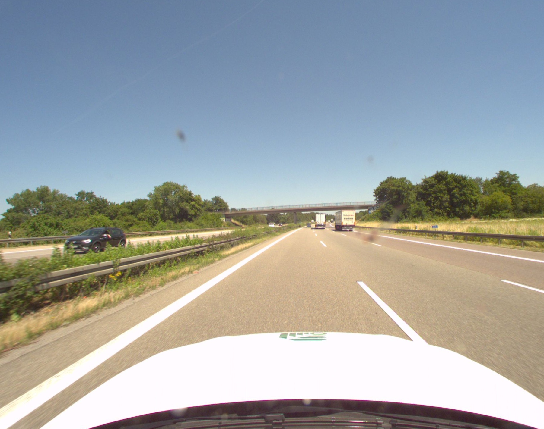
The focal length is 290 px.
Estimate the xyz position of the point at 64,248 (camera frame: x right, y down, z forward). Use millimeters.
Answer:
(-4187, 685, 6404)

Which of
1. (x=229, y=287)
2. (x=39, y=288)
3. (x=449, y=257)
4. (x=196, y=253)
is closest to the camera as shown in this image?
(x=39, y=288)

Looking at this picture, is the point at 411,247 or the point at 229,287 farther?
the point at 411,247

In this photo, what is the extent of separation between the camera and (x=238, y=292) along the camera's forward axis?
21.7 feet

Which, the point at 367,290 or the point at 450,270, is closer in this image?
the point at 367,290

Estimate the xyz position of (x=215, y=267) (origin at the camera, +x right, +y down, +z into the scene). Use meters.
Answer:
(-1.95, 1.87, 10.65)

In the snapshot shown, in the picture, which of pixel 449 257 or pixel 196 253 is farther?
pixel 196 253

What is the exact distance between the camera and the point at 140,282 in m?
7.87

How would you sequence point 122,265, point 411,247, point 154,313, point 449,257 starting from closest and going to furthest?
point 154,313 < point 122,265 < point 449,257 < point 411,247

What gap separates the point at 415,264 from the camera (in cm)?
992

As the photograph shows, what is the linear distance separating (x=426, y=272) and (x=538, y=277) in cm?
282

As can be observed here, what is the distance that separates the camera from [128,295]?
674 cm

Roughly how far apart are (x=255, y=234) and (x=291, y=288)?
22.4 metres

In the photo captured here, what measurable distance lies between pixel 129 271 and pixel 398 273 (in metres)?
7.52

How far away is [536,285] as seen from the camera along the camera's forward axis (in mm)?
6268

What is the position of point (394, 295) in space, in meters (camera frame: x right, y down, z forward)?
(2.61, 1.69, 5.95)

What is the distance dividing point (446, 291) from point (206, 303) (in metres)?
5.06

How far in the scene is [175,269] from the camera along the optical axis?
33.8 feet

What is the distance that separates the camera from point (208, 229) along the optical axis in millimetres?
69616

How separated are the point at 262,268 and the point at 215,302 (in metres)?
4.25

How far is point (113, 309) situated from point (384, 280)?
613 centimetres

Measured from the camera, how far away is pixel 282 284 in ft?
24.1

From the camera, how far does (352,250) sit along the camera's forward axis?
15.6 m
